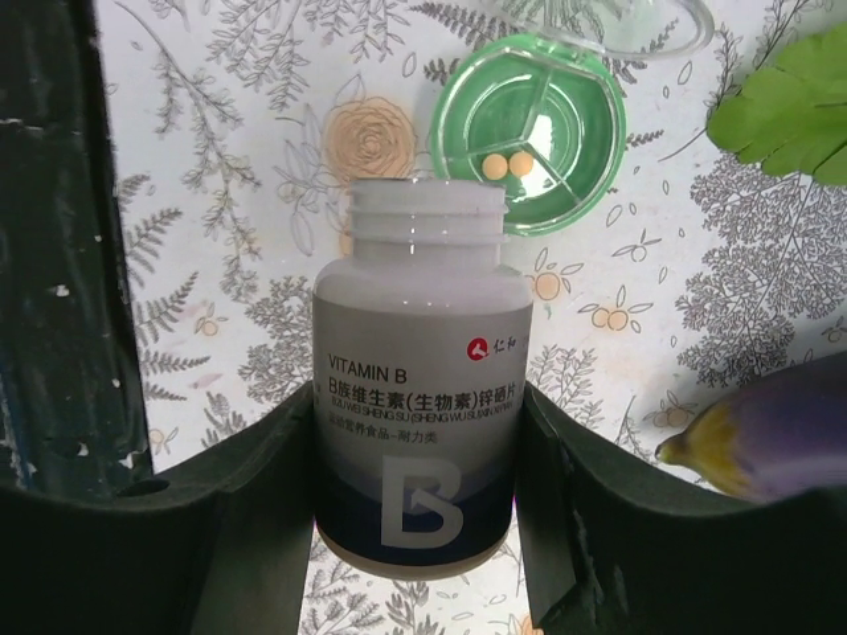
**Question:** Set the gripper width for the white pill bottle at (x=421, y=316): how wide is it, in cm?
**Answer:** 4.5 cm.

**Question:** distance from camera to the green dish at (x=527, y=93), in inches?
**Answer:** 7.9 in.

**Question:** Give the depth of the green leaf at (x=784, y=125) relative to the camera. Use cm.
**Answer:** 20.1 cm.

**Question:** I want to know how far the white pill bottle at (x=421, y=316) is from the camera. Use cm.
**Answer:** 9.8 cm.

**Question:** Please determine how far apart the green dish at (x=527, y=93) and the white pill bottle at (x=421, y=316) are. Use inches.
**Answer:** 5.6 in.

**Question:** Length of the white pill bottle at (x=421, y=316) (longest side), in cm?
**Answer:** 8.3 cm.

